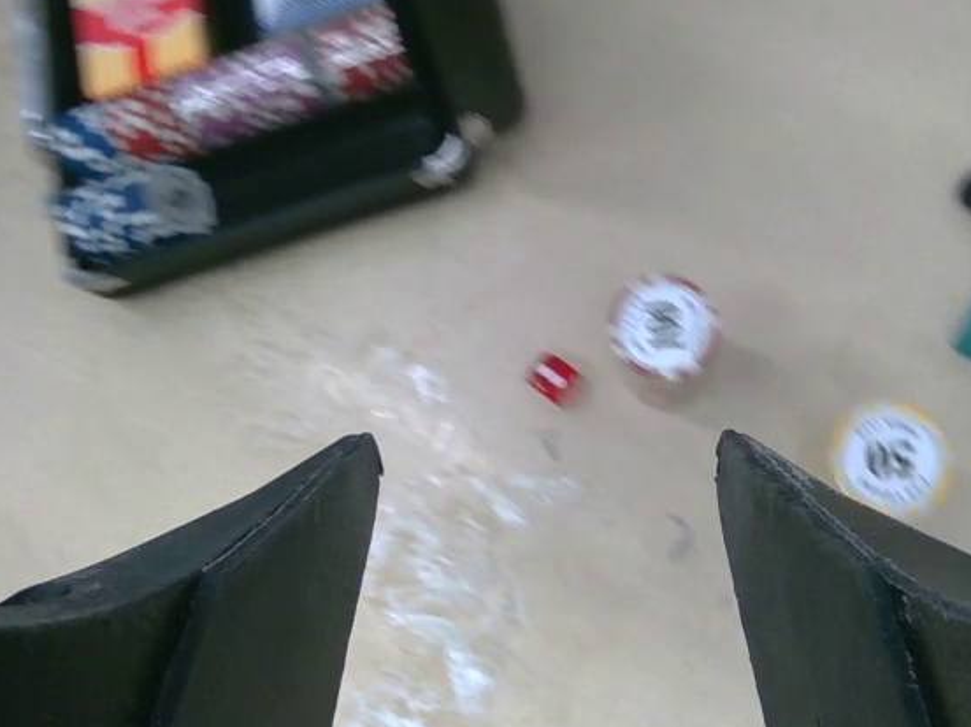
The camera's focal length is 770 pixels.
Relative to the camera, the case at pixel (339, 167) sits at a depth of 38.1 cm.
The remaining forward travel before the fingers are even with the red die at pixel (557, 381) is 14.0 cm.
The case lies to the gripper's left.
